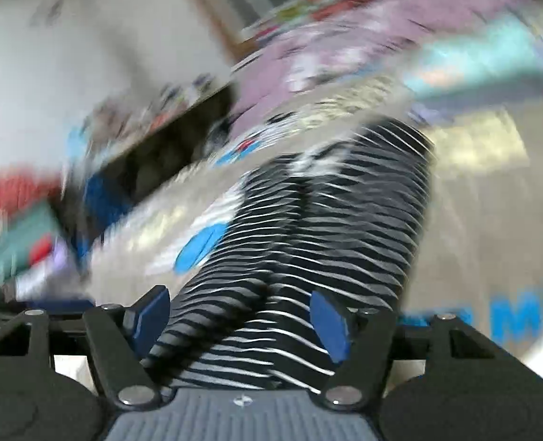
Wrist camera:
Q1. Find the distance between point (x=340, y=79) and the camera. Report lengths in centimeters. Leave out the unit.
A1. 127.9

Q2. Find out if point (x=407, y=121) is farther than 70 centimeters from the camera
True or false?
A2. false

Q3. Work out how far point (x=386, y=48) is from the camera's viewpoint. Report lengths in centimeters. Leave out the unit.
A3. 122.6

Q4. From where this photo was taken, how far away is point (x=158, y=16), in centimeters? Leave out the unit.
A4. 195.3

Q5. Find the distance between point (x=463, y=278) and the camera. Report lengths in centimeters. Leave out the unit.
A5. 21.5

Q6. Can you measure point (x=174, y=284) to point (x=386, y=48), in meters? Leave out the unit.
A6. 1.246

